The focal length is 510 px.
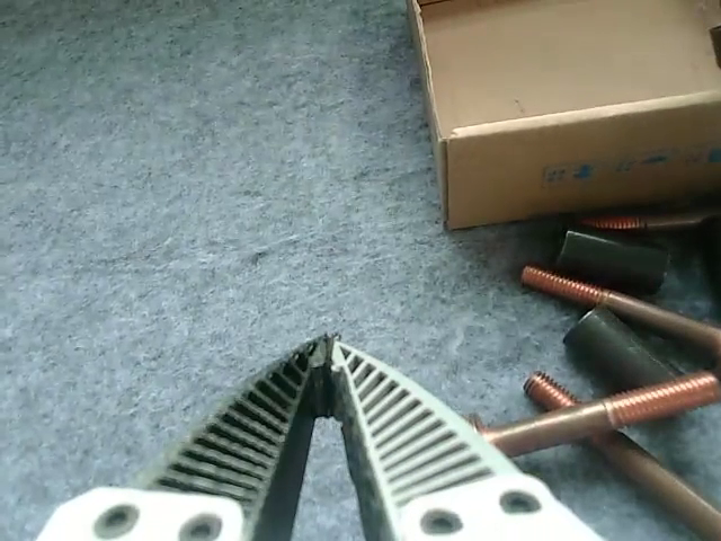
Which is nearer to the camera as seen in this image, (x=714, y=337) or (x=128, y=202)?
(x=714, y=337)

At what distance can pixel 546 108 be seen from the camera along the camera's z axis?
0.744 ft

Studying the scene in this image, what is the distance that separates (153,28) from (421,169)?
21.1 centimetres

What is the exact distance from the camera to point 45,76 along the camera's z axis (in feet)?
1.043

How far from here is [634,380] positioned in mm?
155

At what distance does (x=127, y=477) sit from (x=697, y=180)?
0.231m

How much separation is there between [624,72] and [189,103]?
217mm

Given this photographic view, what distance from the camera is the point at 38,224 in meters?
0.255

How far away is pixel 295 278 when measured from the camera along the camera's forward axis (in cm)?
21.0

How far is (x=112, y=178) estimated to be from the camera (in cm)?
26.1

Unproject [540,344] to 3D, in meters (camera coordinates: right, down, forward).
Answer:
(0.063, 0.026, 0.178)

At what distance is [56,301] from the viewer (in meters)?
0.229

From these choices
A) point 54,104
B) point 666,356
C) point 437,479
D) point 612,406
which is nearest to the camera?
point 437,479

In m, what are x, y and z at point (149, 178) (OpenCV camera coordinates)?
(-0.106, -0.046, 0.256)

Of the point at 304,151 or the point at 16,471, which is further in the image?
the point at 304,151

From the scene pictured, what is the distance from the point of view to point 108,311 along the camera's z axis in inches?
8.70

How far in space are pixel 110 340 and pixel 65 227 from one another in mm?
75
